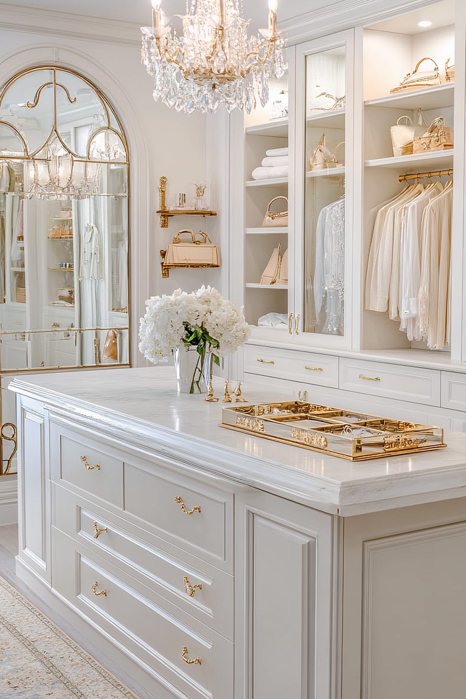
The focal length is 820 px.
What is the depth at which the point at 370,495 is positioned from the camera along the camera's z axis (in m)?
1.84

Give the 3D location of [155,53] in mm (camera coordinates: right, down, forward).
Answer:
(-252, -957, 2659)

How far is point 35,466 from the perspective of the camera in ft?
11.8

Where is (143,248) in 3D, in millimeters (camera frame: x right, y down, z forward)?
(-581, -652, 5341)

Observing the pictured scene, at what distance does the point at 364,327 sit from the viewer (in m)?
4.58

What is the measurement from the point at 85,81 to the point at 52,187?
0.70 meters

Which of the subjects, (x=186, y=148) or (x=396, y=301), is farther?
(x=186, y=148)

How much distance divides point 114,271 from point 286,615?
11.7 ft

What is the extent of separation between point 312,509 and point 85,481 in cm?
142

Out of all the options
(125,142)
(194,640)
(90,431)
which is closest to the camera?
(194,640)

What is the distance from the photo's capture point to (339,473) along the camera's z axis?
74.7 inches

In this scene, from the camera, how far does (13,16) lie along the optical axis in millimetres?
4715

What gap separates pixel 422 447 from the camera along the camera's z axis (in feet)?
6.97

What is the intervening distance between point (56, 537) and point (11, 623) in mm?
382

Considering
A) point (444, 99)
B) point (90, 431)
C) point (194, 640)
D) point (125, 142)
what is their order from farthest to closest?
point (125, 142), point (444, 99), point (90, 431), point (194, 640)

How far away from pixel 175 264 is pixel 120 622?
2.85m

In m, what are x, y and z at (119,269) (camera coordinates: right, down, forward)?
(-0.73, -0.51, 5.29)

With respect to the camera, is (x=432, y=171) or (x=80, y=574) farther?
(x=432, y=171)

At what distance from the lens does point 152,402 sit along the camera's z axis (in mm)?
2984

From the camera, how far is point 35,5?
467 centimetres

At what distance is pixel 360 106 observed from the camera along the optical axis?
4456 millimetres

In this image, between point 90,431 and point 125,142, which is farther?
point 125,142

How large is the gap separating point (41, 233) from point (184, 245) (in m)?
0.92
